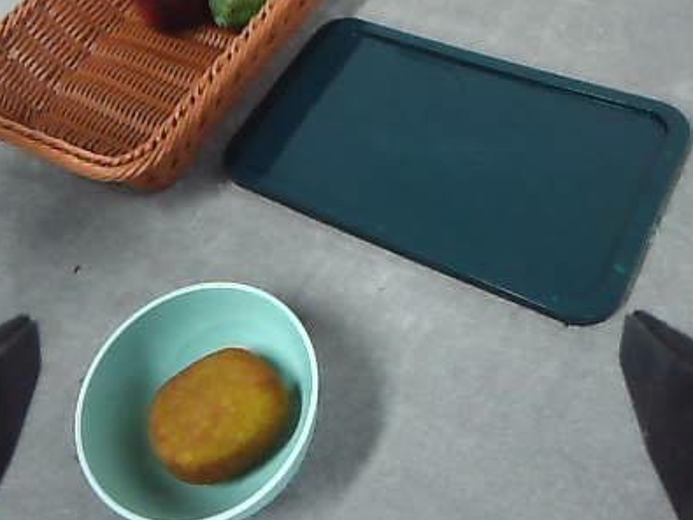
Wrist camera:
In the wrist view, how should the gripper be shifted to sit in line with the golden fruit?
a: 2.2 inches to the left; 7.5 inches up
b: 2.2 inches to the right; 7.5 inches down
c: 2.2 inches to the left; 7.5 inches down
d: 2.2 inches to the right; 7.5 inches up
c
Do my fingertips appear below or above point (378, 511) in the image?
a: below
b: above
b
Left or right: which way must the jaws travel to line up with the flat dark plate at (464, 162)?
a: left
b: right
b
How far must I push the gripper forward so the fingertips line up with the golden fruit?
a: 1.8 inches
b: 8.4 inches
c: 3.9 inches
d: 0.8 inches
b
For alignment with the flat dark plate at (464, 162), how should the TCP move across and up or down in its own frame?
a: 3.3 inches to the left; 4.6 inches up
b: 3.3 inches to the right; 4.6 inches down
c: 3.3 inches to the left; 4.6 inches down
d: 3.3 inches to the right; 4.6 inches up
b
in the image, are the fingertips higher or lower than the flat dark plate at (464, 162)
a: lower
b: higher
a
